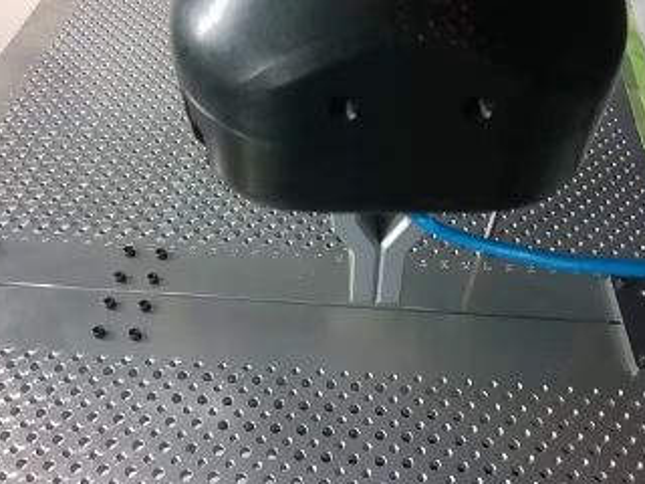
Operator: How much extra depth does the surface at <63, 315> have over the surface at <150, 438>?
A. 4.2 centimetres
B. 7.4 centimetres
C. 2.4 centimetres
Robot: B
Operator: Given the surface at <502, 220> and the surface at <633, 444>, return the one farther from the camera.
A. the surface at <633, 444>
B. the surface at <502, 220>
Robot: B
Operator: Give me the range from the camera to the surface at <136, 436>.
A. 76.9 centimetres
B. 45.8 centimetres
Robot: B
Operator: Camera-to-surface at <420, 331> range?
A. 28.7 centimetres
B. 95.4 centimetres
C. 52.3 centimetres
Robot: C
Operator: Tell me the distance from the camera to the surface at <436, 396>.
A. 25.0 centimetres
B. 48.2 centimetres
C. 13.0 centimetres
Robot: B
